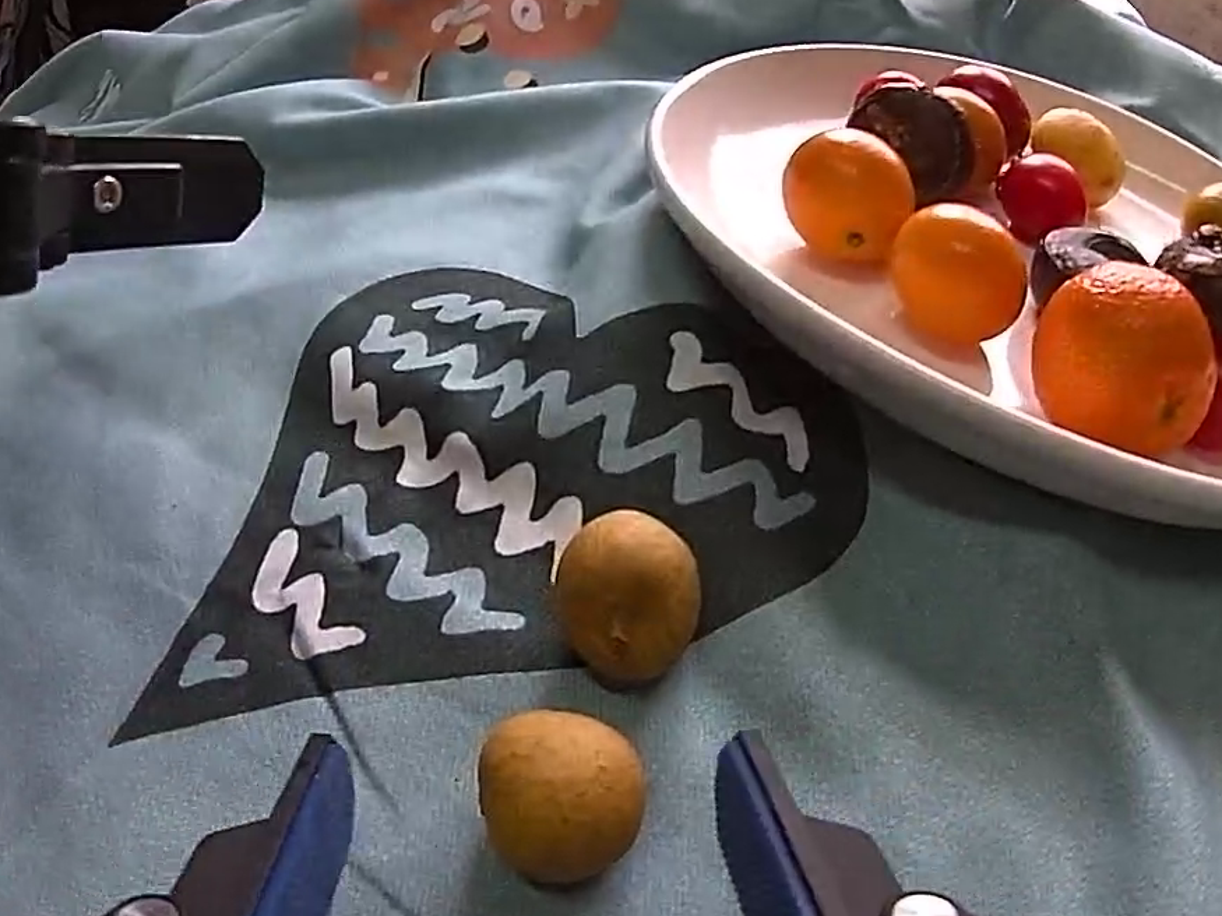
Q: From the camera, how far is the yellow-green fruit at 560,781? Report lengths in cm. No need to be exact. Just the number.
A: 12
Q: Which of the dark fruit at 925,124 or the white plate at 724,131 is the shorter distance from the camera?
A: dark fruit
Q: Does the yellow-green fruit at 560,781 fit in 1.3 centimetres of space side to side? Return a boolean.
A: False
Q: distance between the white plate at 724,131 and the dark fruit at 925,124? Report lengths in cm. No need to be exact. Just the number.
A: 7
